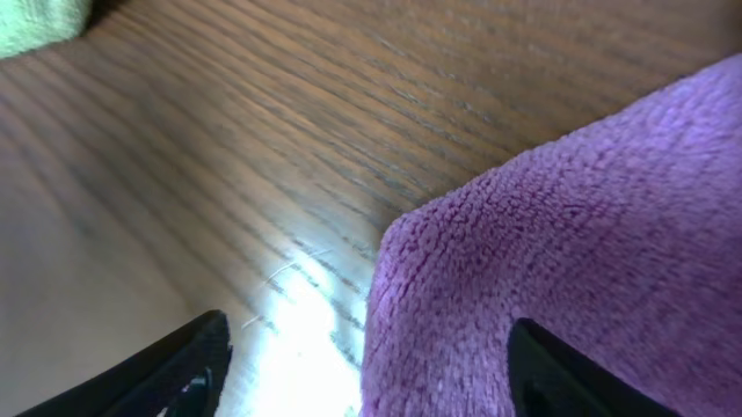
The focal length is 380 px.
Give me the side offset to the green cloth @ (39, 22), measured from the fingertips. Answer in a sentence.
The left/right displacement of the green cloth @ (39, 22) relative to the tool tip is 151 mm to the left.
Estimate how far the purple cloth @ (583, 241) sits to the left or right of the gripper tips. Answer in a sentence.
In the left-right direction, the purple cloth @ (583, 241) is displaced from the claw by 65 mm to the right.
For the gripper to line up with the purple cloth @ (583, 241), what vertical move in the gripper's frame is needed? Answer in a sentence.
Relative to where the jaws point in the wrist view, the purple cloth @ (583, 241) is 15 mm up.
How much more must the gripper move forward for its fingers to be level with the green cloth @ (39, 22)? Answer in a sentence.
Ignoring sideways offset, the green cloth @ (39, 22) is ahead of the fingertips along the approach axis by 118 mm.
How far in front of the end effector tip, along its axis, is the purple cloth @ (583, 241)? Answer in a sentence.
In the gripper's forward direction, the gap from the tips to the purple cloth @ (583, 241) measures 27 mm.
